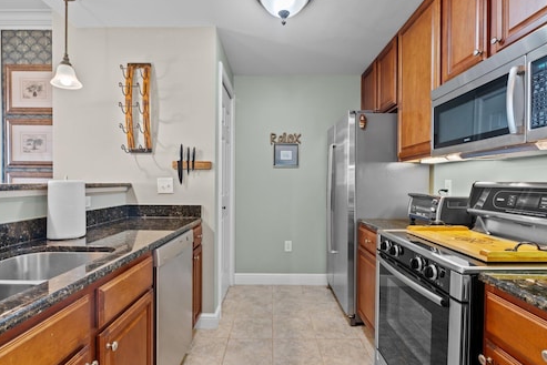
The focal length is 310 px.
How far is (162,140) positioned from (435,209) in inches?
79.4

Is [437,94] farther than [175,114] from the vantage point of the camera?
No

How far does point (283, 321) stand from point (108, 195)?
1712mm

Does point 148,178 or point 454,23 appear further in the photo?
point 148,178

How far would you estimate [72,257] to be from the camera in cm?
133

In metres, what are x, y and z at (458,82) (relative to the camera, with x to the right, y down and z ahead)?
(0.97, -0.52, 1.64)

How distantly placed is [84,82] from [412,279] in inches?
105

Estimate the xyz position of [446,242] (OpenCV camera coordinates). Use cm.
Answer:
(77, 27, 138)

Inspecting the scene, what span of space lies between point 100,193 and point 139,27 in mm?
1346

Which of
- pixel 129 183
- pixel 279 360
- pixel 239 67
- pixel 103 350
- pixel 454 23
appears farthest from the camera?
pixel 239 67

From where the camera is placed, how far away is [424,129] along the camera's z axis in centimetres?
207

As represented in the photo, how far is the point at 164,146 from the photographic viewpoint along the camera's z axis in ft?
8.03

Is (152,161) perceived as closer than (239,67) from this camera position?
Yes

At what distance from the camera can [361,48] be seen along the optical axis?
110 inches

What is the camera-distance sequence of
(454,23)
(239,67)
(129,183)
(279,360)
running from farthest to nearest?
1. (239,67)
2. (129,183)
3. (279,360)
4. (454,23)

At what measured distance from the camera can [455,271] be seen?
1.10 metres

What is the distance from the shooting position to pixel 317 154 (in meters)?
3.48

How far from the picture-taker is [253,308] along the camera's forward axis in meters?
2.84

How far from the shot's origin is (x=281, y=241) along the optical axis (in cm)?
350

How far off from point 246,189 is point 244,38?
156 cm

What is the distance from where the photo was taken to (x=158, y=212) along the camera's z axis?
2.45 meters

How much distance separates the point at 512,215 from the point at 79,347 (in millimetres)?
1867

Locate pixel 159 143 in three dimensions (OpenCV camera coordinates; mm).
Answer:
(-903, -307, 2447)
